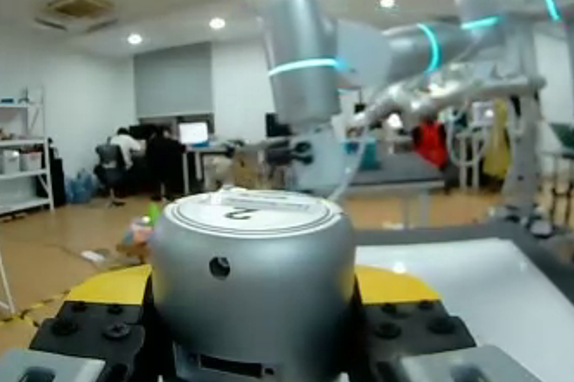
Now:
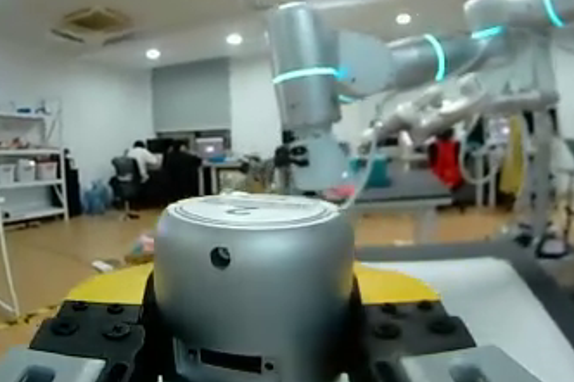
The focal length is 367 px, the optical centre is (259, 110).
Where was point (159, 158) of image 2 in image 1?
[143, 144]
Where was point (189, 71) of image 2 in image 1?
[171, 56]
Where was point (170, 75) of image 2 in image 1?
[152, 60]
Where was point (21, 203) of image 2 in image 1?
[7, 195]
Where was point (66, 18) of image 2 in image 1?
[48, 5]
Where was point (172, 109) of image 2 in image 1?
[154, 95]
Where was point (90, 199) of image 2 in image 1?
[75, 188]
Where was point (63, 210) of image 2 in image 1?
[48, 200]
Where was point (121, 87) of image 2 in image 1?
[104, 73]
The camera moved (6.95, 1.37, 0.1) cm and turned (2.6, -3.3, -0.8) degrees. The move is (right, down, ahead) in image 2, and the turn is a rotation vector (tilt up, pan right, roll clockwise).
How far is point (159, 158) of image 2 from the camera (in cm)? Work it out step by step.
Match in image 1: (143, 144)
Lens distortion: small
Without the rotation = (143, 144) rotated by (-2.6, 3.3, 0.8) degrees = (165, 159)
Shift in x = 165 - 159 = 6 px, too small to triangulate
Estimated depth ≈ 536.6 cm
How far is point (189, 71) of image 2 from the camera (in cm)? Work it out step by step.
Match in image 1: (171, 56)
Lens distortion: small
Without the rotation = (171, 56) rotated by (-2.6, 3.3, 0.8) degrees = (194, 72)
Shift in x = 194 - 189 = 5 px, too small to triangulate
Estimated depth ≈ 565.0 cm
